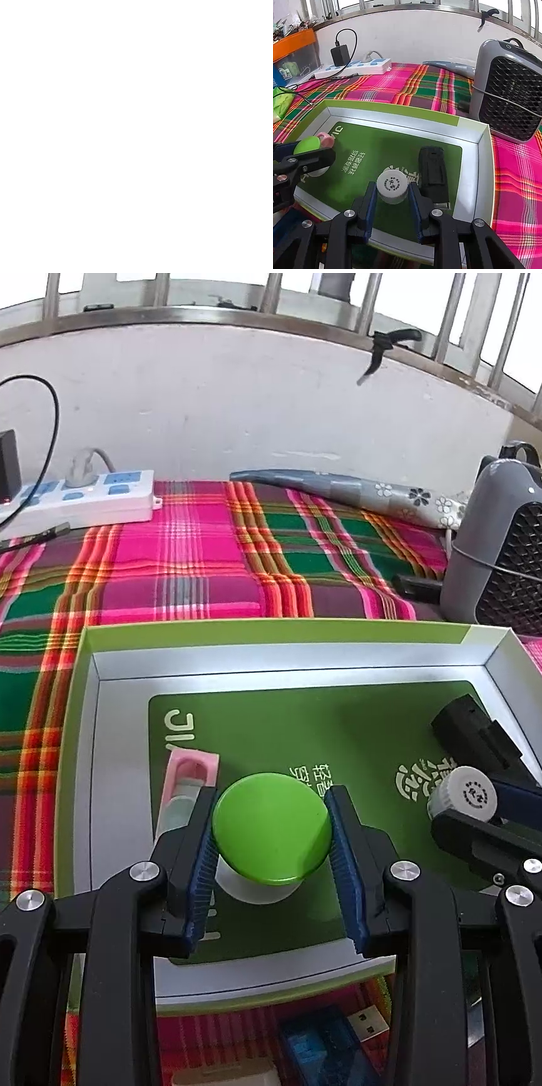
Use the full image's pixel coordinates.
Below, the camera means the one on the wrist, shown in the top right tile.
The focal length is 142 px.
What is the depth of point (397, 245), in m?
0.103
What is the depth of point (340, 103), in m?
0.195
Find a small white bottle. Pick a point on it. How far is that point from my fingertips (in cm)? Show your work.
Where the fingertips would meet: at (392, 189), depth ~ 12.9 cm
Small white bottle: at (392, 186), depth ~ 11.3 cm
Ahead = object depth - fingertip depth = 11.3 - 12.9 = -1.6 cm
Right of the fingertips ~ 0.0 cm
Down from the fingertips ~ -0.8 cm
Straight-line distance = sqrt(ahead**2 + right**2 + down**2) = sqrt((-1.6)**2 + 0.0**2 + (-0.8)**2) = 1.8 cm
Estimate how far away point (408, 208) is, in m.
0.123
